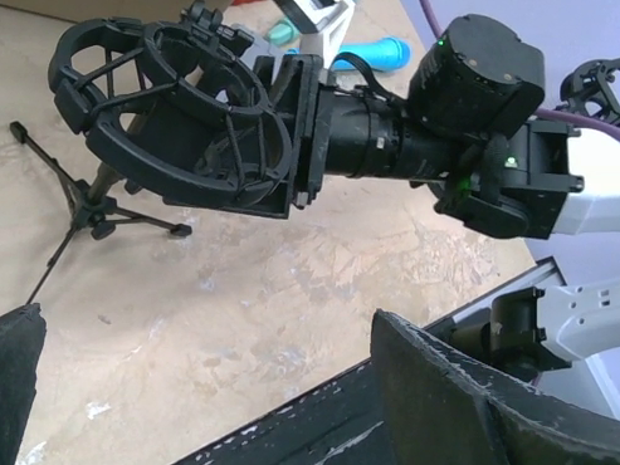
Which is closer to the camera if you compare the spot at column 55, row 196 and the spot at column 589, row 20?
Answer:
the spot at column 55, row 196
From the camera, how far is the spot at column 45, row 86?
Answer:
51.2cm
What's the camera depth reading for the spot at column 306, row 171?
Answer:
34.5cm
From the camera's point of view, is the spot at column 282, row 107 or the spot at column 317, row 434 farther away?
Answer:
the spot at column 317, row 434
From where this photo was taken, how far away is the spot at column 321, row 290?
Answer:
62.5cm
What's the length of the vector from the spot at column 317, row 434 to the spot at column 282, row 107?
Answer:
36.2cm
